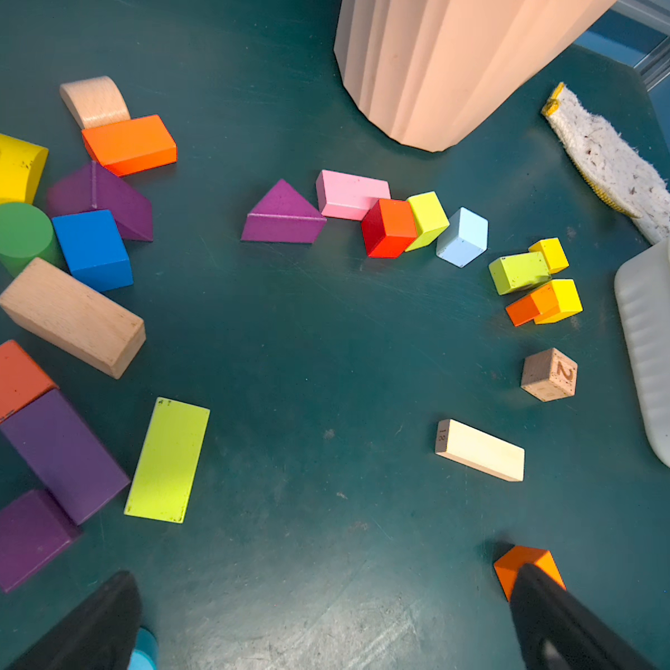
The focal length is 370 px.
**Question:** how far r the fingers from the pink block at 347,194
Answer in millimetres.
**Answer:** The Euclidean distance from the gripper fingertips to the pink block at 347,194 is 263 millimetres.

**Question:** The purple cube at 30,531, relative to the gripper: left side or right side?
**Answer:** With respect to the fingers, the purple cube at 30,531 is located on the left.

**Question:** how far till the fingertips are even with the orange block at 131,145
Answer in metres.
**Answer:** Ignoring sideways offset, the orange block at 131,145 is ahead of the fingertips along the gripper's axis by 0.209 metres.

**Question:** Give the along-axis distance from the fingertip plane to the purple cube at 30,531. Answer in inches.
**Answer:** The fingertips would draw level with the purple cube at 30,531 after a forward move of 2.1 inches.

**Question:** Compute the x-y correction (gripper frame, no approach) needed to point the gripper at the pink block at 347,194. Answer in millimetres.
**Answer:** To center the pink block at 347,194 on the tool axis, the gripper moves 19 millimetres to the right and 67 millimetres up.

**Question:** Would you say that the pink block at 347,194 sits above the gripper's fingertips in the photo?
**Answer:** Yes.

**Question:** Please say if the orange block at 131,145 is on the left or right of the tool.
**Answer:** Relative to the gripper, the orange block at 131,145 is on the left.

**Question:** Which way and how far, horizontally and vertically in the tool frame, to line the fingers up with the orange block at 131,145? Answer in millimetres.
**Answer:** The alignment correction needed for the orange block at 131,145 in gripper coordinates is 121 millimetres to the left and 97 millimetres up.

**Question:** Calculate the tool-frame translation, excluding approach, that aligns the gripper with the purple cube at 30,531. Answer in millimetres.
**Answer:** The alignment correction needed for the purple cube at 30,531 in the gripper's frame is 129 millimetres to the left and 48 millimetres down.

